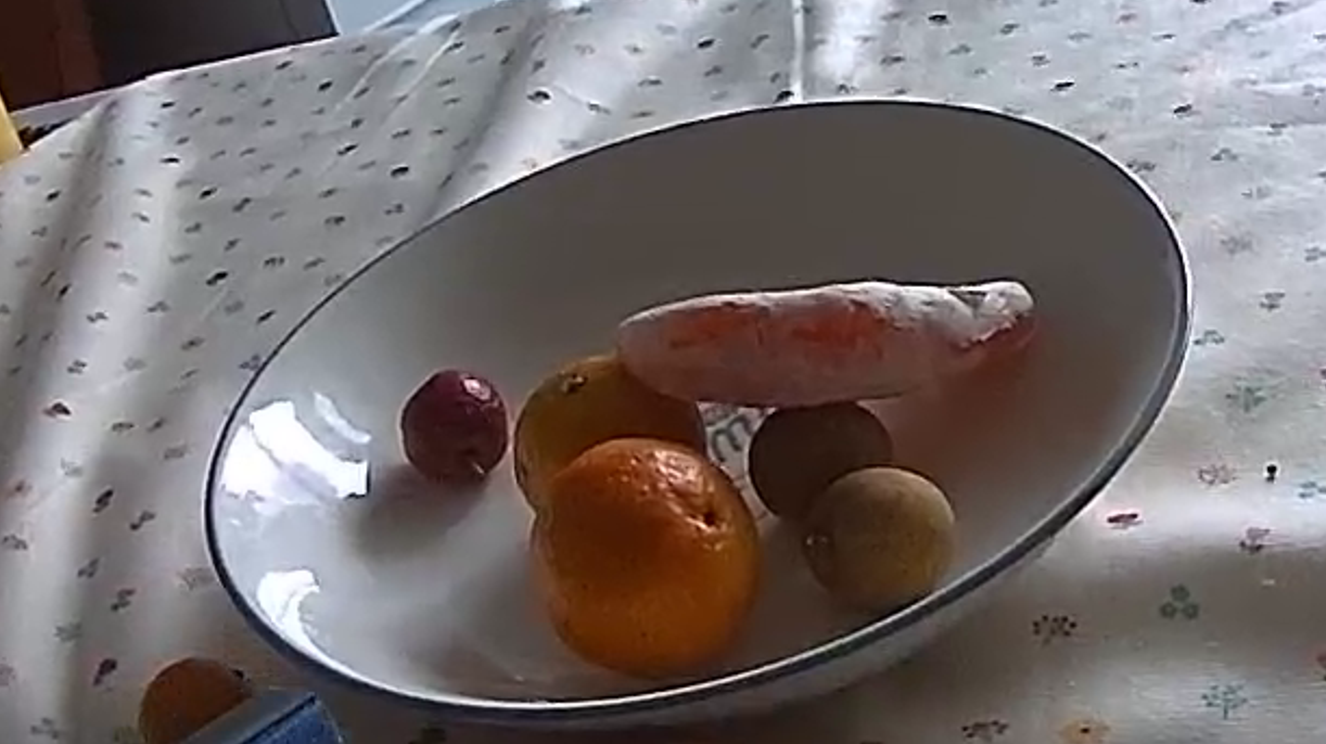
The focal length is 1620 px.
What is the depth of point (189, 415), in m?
0.413
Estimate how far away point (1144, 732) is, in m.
0.262
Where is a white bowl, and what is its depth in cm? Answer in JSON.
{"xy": [378, 575], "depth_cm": 32.2}
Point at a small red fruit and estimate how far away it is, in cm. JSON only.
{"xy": [452, 428], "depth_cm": 34.6}
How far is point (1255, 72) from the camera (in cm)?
45.6
